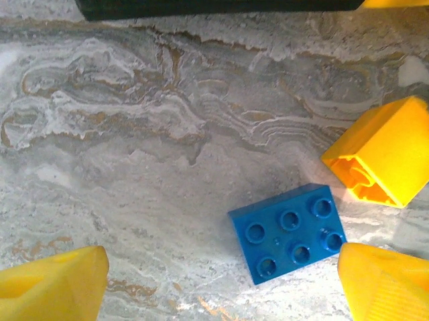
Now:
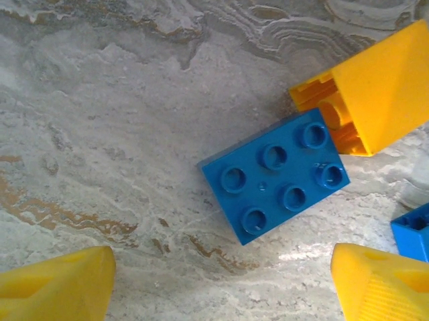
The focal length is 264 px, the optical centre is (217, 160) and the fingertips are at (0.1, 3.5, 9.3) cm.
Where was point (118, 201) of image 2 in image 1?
[141, 269]
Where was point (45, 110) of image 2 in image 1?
[89, 202]
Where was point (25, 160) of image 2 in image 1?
[74, 240]
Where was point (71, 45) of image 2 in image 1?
[108, 152]
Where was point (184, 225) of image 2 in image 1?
[194, 288]
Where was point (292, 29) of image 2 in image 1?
[277, 126]
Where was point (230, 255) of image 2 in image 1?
[232, 313]
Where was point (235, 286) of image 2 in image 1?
out of view
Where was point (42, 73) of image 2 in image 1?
[87, 174]
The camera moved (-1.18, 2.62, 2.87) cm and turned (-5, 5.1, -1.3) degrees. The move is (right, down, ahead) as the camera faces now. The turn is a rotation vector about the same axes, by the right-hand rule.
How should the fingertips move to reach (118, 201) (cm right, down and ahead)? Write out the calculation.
In image 1: (141, 269)
Lens distortion: small
With the camera's turn undone = (141, 269) rotated by (5, -5.1, 1.3) degrees = (115, 244)
Shift in y = 244 - 201 = 43 px
Pixels from centre = 244 - 160 = 84 px
Depth = (focal length × move down - pixels from centre × move ahead) / shift = (264 × 2.62 - 84 × 2.87) / 43 = (691.68 - 241.08) / 43 = 450.6 / 43 = 10.5 cm
Right of the camera = (x - centre x) × depth / focal length = (118 - 217) × 10.5 / 264 = -3.9 cm
Down from the camera = (y - centre y) × depth / focal length = (201 - 160) × 10.5 / 264 = 1.6 cm
From the fingertips = (right, down, depth) - fingertips = (-3.9, 1.6, 10.5) - (0.1, 3.5, 9.3) = (-4.0, -1.9, 1.2) cm
Would the fingertips close on that exact spot? no
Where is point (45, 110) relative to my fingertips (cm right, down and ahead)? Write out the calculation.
In image 1: (89, 202)
Lens distortion: small
With the camera's turn undone = (89, 202) rotated by (5, -5.1, 1.3) degrees = (59, 177)
Shift in y = 177 - 110 = 67 px
Pixels from centre = 177 - 160 = 17 px
Depth = (focal length × move down - pixels from centre × move ahead) / shift = (264 × 2.62 - 17 × 2.87) / 67 = (691.68 - 48.79) / 67 = 642.89 / 67 = 9.6 cm
Right of the camera ≈ -6.4 cm
Down from the camera ≈ -1.9 cm
From the fingertips = (right, down, depth) - fingertips = (-6.4, -1.9, 9.6) - (0.1, 3.5, 9.3) = (-6.5, -5.4, 0.3) cm
Would the fingertips close on that exact spot? no
